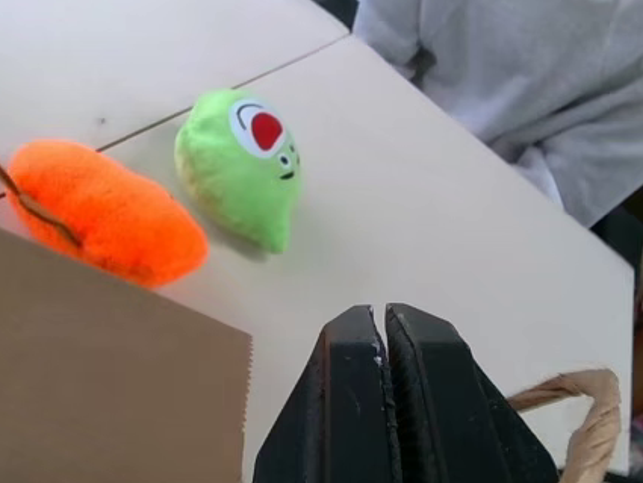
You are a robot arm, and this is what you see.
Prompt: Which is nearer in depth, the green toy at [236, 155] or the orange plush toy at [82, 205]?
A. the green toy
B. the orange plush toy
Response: B

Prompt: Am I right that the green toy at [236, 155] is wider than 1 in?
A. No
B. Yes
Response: B

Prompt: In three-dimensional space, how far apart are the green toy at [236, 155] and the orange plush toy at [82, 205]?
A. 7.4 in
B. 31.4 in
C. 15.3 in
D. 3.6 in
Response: D

